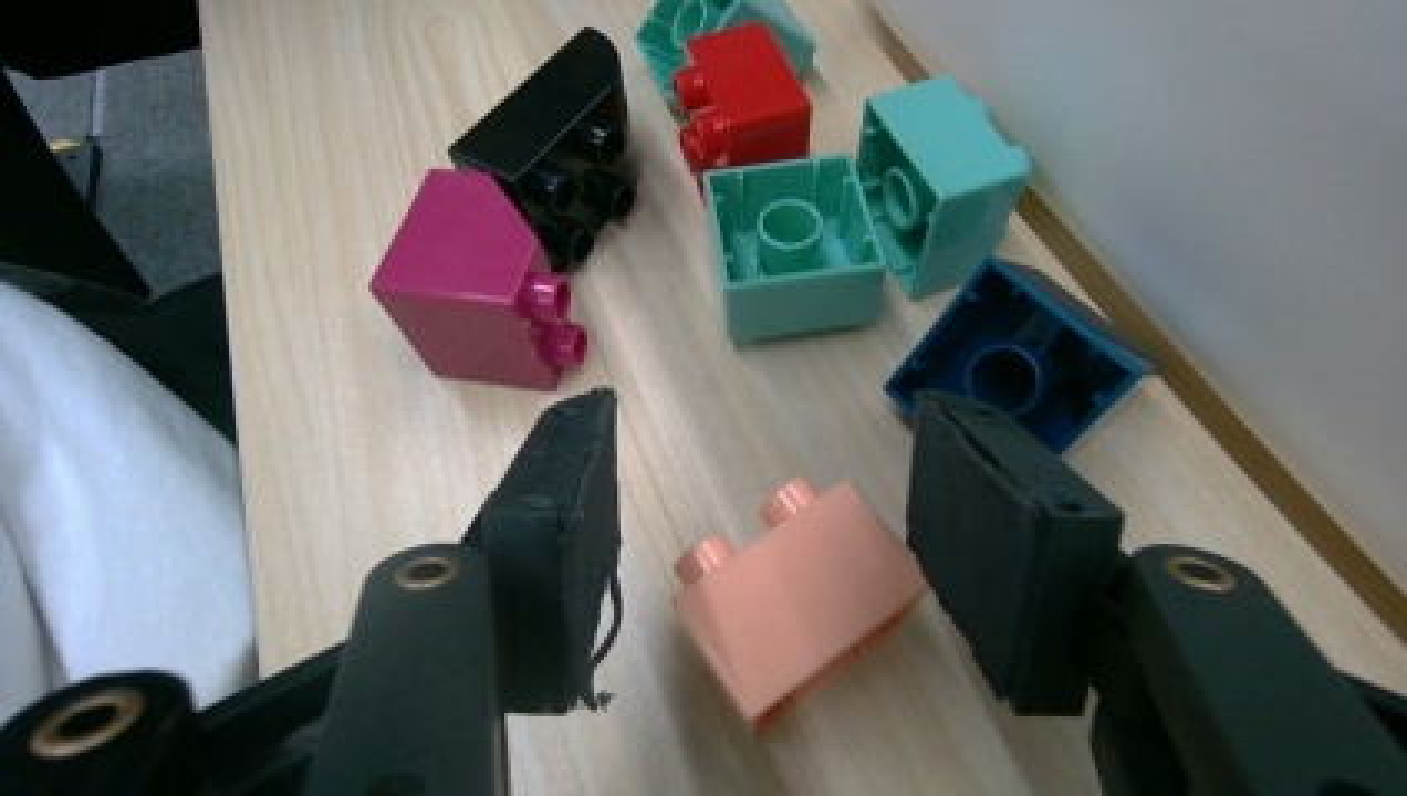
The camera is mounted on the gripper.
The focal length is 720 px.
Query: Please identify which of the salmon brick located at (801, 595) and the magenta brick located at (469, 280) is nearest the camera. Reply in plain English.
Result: The salmon brick is closer to the camera.
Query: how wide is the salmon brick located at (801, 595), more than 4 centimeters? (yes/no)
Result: No.
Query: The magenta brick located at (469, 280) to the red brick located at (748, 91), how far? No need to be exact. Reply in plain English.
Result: About 7 centimeters, straight-line.
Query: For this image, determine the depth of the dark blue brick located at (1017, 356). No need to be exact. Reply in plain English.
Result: Maybe 13 centimeters.
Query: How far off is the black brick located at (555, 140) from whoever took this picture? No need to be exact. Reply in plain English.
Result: 15 centimeters.
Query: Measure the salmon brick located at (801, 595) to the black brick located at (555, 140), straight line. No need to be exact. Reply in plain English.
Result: roughly 10 centimeters
